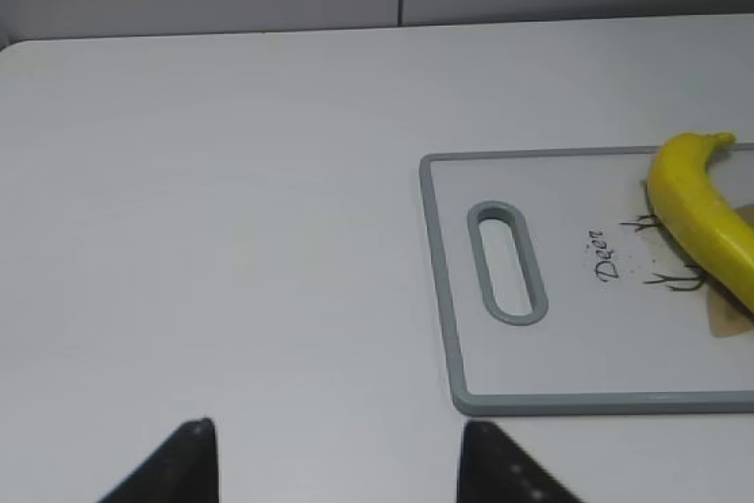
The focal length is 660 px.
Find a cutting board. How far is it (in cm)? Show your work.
Position in the image: (596, 327)
Edge pixels: (437, 287), (709, 279)
Span in the image = √((709 - 437)² + (287 - 279)²) = 272 px
Physical span ≈ 17.1 cm
Distance from the camera = focal length × physical span / span in the image = 660 × 17.1 / 272 = 41.5 cm
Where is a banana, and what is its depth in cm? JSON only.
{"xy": [689, 206], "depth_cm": 42.9}
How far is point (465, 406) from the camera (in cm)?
37.6
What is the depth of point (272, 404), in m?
0.389
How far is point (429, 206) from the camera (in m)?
0.484
